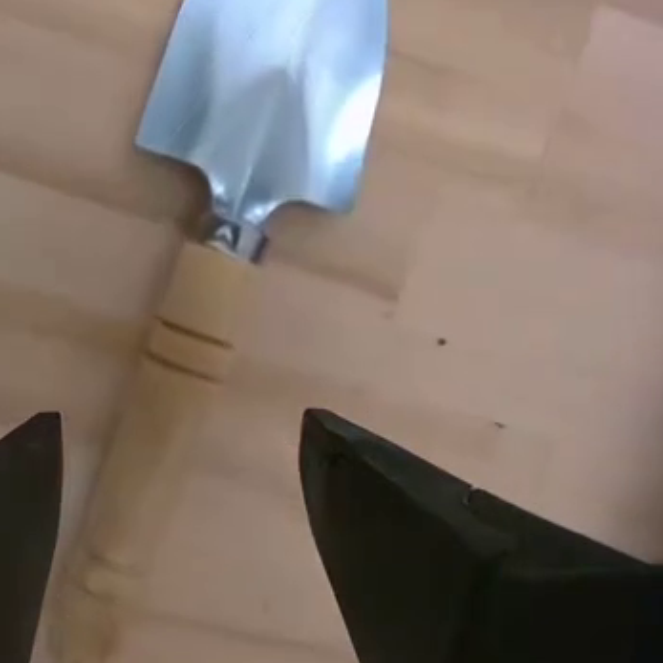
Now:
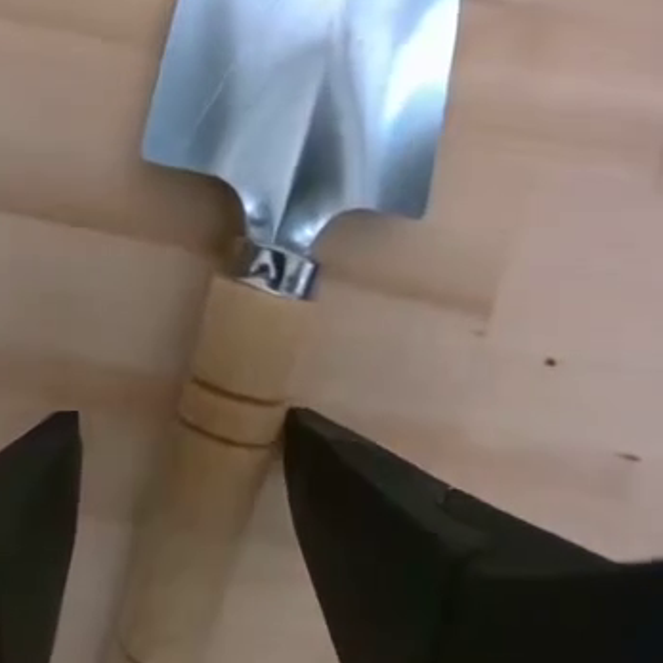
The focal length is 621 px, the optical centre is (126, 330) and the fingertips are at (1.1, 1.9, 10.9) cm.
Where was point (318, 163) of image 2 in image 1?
[271, 163]
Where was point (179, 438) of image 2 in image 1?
[146, 368]
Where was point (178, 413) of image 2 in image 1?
[147, 349]
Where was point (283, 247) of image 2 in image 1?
[241, 221]
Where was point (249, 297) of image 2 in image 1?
[213, 257]
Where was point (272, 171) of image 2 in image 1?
[236, 165]
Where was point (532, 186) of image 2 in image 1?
[433, 201]
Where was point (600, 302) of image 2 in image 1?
[481, 298]
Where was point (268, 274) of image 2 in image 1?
[227, 240]
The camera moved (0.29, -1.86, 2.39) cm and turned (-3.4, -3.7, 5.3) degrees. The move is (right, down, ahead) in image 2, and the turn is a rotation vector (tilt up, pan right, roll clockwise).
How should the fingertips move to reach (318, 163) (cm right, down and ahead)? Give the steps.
In image 1: (271, 163)
Lens distortion: small
Without the rotation = (271, 163) rotated by (3.4, 3.7, -5.3) degrees = (299, 104)
Shift in y = 104 - 163 = -59 px
Pixels from centre = 104 - 330 = -226 px
Depth = (focal length · move down - pixels from centre · move ahead) / shift = (621 · (-1.86) - (-226) · 2.39) / (-59) = (-1155.06 - (-540.14)) / (-59) = -614.92 / (-59) = 10.4 cm
Right of the camera = (x - centre x) · depth / focal length = (318 - 126) · 10.4 / 621 = 3.2 cm
Down from the camera = (y - centre y) · depth / focal length = (163 - 330) · 10.4 / 621 = -2.8 cm
From the fingertips = (right, down, depth) - fingertips = (3.2, -2.8, 10.4) - (1.1, 1.9, 10.9) = (2.1, -4.7, -0.5) cm
Is that point where the fingertips would close? no
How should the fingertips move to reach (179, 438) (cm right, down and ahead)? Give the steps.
In image 1: (146, 368)
Lens distortion: small
Without the rotation = (146, 368) rotated by (3.4, 3.7, -5.3) degrees = (188, 327)
Shift in y = 327 - 438 = -111 px
Pixels from centre = 327 - 330 = -3 px
Depth = (focal length · move down - pixels from centre · move ahead) / shift = (621 · (-1.86) - (-3) · 2.39) / (-111) = (-1155.06 - (-7.17)) / (-111) = -1147.89 / (-111) = 10.3 cm
Right of the camera = (x - centre x) · depth / focal length = (179 - 126) · 10.3 / 621 = 0.9 cm
Down from the camera = (y - centre y) · depth / focal length = (438 - 330) · 10.3 / 621 = 1.8 cm
From the fingertips = (right, down, depth) - fingertips = (0.9, 1.8, 10.3) - (1.1, 1.9, 10.9) = (-0.2, -0.1, -0.6) cm
Is that point where the fingertips would close? yes
